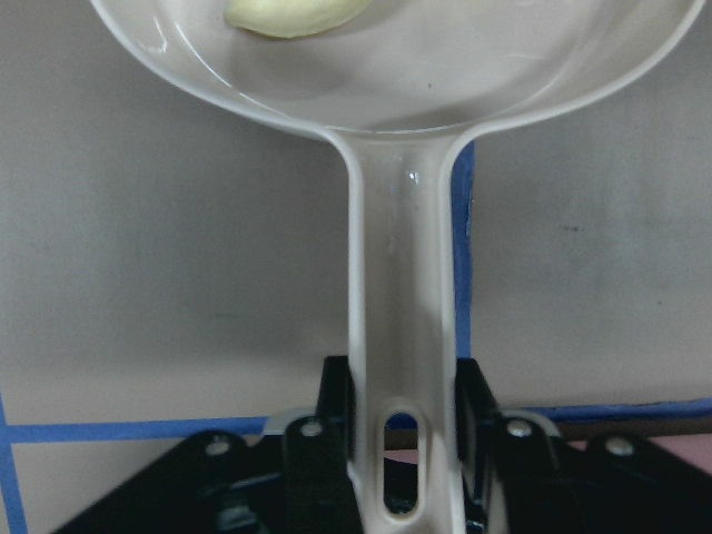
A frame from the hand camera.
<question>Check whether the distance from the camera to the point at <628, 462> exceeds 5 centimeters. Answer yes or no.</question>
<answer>yes</answer>
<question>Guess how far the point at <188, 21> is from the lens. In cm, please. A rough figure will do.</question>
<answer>The point at <188, 21> sits about 20 centimeters away.</answer>
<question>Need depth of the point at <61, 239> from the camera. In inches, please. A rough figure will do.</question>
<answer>Estimated at 9 inches.</answer>
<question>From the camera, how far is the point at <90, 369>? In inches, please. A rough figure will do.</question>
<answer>Roughly 9 inches from the viewpoint.</answer>
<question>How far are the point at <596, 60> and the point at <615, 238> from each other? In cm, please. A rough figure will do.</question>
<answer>Approximately 9 centimeters.</answer>
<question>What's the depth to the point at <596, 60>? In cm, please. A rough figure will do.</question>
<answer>The point at <596, 60> sits about 19 centimeters away.</answer>
